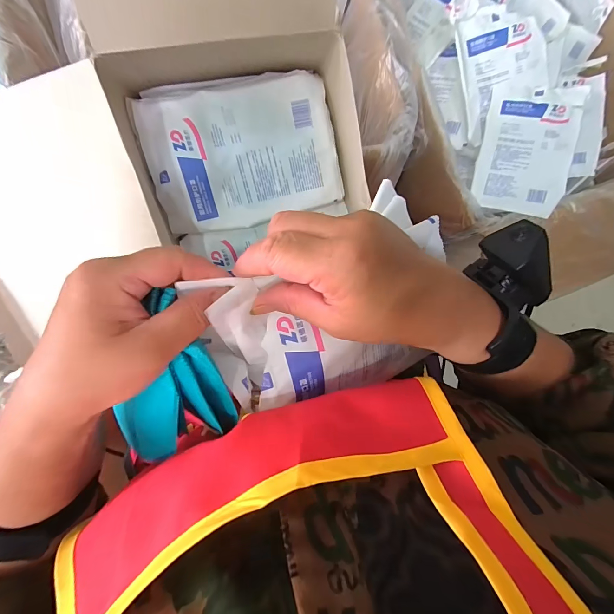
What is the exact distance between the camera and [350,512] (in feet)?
0.491

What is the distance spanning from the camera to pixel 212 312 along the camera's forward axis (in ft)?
0.619

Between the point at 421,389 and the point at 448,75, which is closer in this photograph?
the point at 421,389

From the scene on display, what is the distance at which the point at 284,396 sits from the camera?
21.6cm

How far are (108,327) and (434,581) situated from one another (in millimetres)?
189

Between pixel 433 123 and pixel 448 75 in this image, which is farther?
pixel 448 75

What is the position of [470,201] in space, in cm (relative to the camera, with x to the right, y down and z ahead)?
(24.1, -15.5, 45.7)

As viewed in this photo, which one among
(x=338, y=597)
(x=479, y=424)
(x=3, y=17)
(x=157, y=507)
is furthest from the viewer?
(x=3, y=17)

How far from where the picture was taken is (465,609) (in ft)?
0.410

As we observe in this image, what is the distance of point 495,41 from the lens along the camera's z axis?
47.8cm

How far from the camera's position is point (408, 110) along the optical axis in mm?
459

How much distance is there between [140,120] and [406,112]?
367 mm

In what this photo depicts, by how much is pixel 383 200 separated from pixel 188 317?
167 millimetres

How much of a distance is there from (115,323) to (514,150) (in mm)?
578

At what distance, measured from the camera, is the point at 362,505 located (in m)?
0.152

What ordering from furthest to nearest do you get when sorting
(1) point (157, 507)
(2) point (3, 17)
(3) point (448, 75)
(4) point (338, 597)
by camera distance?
(3) point (448, 75) > (2) point (3, 17) > (1) point (157, 507) > (4) point (338, 597)

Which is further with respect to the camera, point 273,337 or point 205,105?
point 205,105

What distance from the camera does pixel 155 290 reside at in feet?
0.617

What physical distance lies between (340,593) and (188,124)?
367 millimetres

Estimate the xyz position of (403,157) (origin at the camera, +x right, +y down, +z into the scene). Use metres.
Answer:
(0.147, -0.228, 0.473)

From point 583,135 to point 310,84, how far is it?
0.551 metres

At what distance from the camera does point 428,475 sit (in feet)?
0.494

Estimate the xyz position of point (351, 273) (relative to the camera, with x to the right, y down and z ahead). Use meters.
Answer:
(0.021, -0.016, 0.149)
